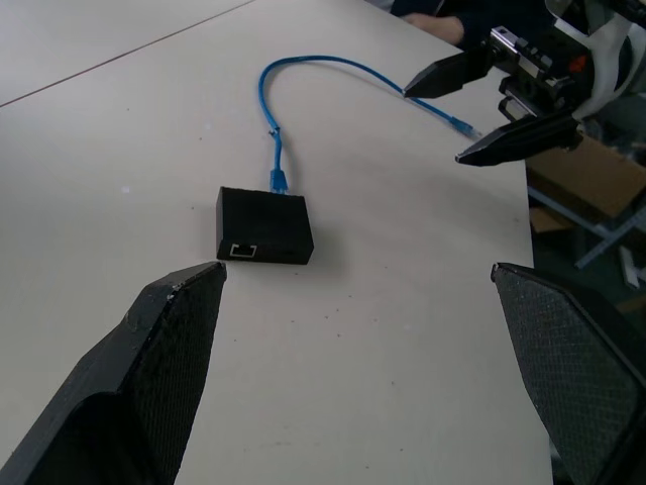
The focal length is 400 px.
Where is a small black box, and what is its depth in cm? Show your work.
Position in the image: (263, 226)
Edge pixels: (217, 222), (310, 229)
Size in pixels = √((310 - 217)² + (229 - 222)²) = 93 px
Actual size ≈ 5.6 cm
Distance = focal length · actual size / size in pixels = 400 · 5.6 / 93 = 24.1 cm
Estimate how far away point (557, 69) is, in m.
0.251
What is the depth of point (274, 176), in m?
0.283
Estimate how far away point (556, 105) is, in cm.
25.8
